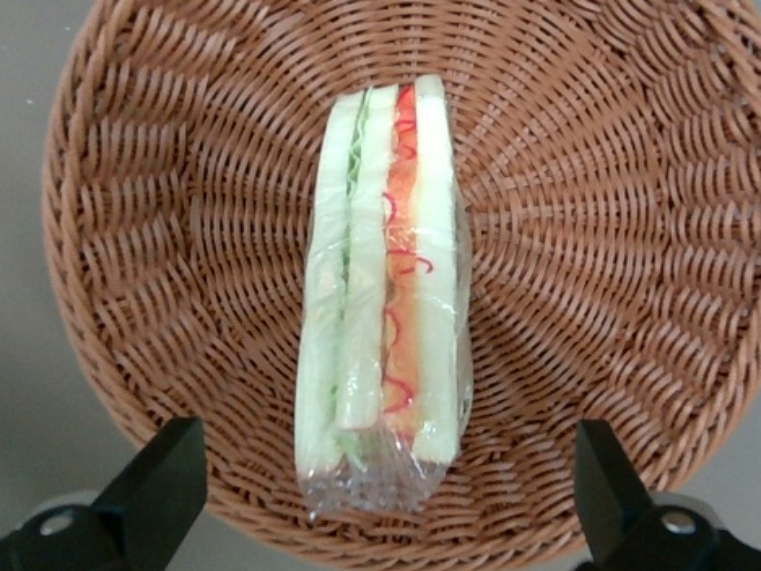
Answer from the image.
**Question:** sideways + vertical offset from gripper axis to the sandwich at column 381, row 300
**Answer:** Slide 0.7cm left and 2.3cm up.

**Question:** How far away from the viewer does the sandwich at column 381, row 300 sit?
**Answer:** Its depth is about 19.7cm.

